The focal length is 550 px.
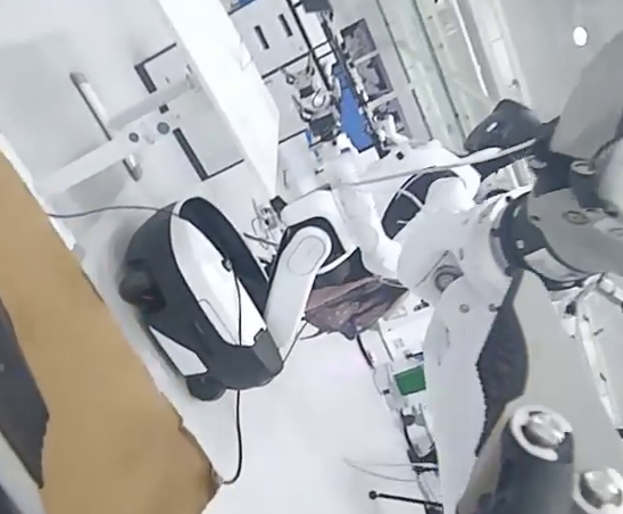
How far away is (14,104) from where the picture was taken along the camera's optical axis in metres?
1.575

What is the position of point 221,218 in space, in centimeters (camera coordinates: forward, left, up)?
(203.0, 33.8, 14.4)

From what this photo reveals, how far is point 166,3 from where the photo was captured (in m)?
1.241

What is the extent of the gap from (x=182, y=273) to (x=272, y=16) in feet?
5.175

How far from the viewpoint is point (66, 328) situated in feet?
0.645

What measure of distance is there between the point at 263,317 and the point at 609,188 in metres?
1.758

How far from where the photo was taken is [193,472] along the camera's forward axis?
0.246 meters

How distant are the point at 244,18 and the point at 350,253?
4.475 ft

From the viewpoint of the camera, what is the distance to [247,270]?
6.678ft

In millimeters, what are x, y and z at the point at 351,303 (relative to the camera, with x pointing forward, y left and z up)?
(2629, -190, -219)

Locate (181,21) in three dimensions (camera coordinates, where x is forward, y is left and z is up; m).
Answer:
(1.285, 0.315, 0.578)

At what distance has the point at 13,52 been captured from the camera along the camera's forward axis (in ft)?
5.538

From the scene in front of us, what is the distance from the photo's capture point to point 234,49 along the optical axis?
1.841 meters

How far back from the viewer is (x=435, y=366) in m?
0.433

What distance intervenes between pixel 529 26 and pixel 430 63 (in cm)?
145.8

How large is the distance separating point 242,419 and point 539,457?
237.7 centimetres

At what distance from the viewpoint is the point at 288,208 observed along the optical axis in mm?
1948

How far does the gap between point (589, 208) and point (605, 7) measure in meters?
9.386
